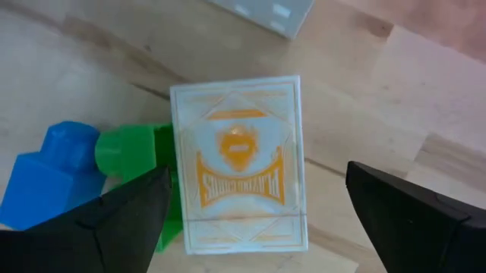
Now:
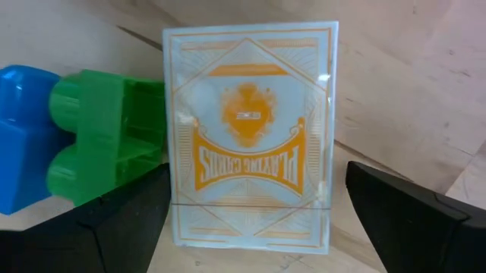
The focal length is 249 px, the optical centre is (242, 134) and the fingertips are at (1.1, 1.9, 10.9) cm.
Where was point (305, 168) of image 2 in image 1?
[284, 185]
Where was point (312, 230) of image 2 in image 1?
[294, 232]
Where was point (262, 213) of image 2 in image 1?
[255, 222]
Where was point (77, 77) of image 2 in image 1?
[117, 131]
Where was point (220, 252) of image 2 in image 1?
[225, 258]
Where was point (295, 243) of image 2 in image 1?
[282, 243]
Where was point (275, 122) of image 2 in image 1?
[259, 151]
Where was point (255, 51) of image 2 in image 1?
[241, 100]
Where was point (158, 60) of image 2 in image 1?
[165, 108]
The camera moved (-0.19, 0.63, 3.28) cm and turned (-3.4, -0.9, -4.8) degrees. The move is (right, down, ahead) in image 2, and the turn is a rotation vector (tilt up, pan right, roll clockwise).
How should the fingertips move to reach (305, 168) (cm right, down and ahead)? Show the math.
In image 1: (284, 185)
Lens distortion: small
Corrected for the turn = (284, 185) rotated by (3.4, 0.9, 4.8) degrees = (284, 173)
Disparity in x = 284 - 305 = -21 px
Pixels from centre = 284 - 242 = 42 px
Depth = (focal length * move right - pixels from centre * move ahead) / disparity = (249 * (-0.19) - 42 * 3.28) / (-21) = (-47.31 - 137.76) / (-21) = -185.07 / (-21) = 8.8 cm
Right of the camera = (x - centre x) * depth / focal length = (305 - 242) * 8.8 / 249 = 2.2 cm
Down from the camera = (y - centre y) * depth / focal length = (168 - 134) * 8.8 / 249 = 1.2 cm
From the fingertips = (right, down, depth) - fingertips = (2.2, 1.2, 8.8) - (1.1, 1.9, 10.9) = (1.1, -0.7, -2.1) cm
Between the fingers? maybe
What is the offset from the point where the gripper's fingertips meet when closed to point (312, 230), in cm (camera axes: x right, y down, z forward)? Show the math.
In image 1: (294, 232)
Lens distortion: small
Corrected for the turn = (294, 232) rotated by (3.4, 0.9, 4.8) degrees = (289, 220)
Disparity in x = 289 - 312 = -23 px
Pixels from centre = 289 - 242 = 47 px
Depth = (focal length * move right - pixels from centre * move ahead) / disparity = (249 * (-0.19) - 47 * 3.28) / (-23) = (-47.31 - 154.16) / (-23) = -201.47 / (-23) = 8.8 cm
Right of the camera = (x - centre x) * depth / focal length = (312 - 242) * 8.8 / 249 = 2.5 cm
Down from the camera = (y - centre y) * depth / focal length = (230 - 134) * 8.8 / 249 = 3.4 cm
From the fingertips = (right, down, depth) - fingertips = (2.5, 3.4, 8.8) - (1.1, 1.9, 10.9) = (1.4, 1.5, -2.1) cm
Between the fingers? maybe
